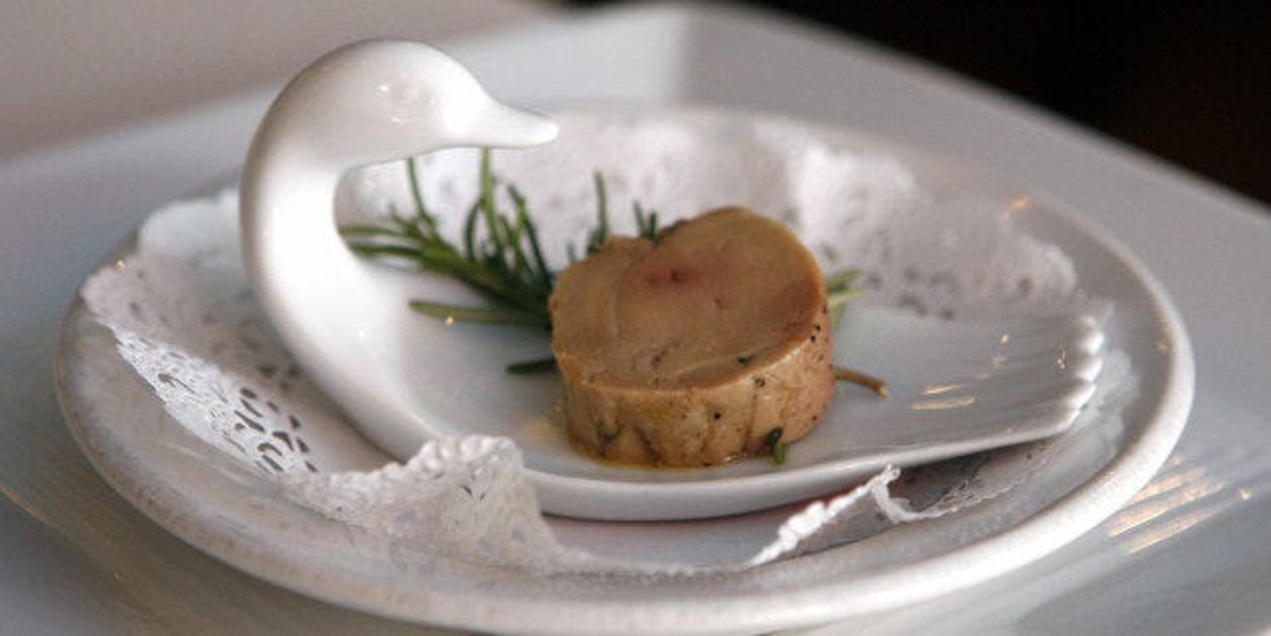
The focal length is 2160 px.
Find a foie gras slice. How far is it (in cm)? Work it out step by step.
Position in the image: (693, 343)
Edges: (565, 379), (824, 304)
Size in the image = sqrt((824 - 565)^2 + (379 - 304)^2) = 270 px
Physical size ≈ 3.7 cm
Depth = focal length * physical size / size in the image = 2160 * 3.7 / 270 = 29.6 cm
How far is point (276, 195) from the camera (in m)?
0.292
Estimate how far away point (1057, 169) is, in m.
0.402
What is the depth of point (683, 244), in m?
0.309
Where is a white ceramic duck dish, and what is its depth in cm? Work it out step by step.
Position in the image: (472, 383)
Edges: (241, 207), (1067, 426)
Size in the image = sqrt((1067 - 241)^2 + (426 - 207)^2) = 855 px
Physical size ≈ 11.6 cm
Depth = focal length * physical size / size in the image = 2160 * 11.6 / 855 = 29.3 cm
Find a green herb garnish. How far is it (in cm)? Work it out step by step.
Position in the image: (519, 260)
Edges: (345, 227), (883, 385)
Size in the image = sqrt((883 - 345)^2 + (385 - 227)^2) = 561 px
Physical size ≈ 8.5 cm
Depth = focal length * physical size / size in the image = 2160 * 8.5 / 561 = 32.7 cm
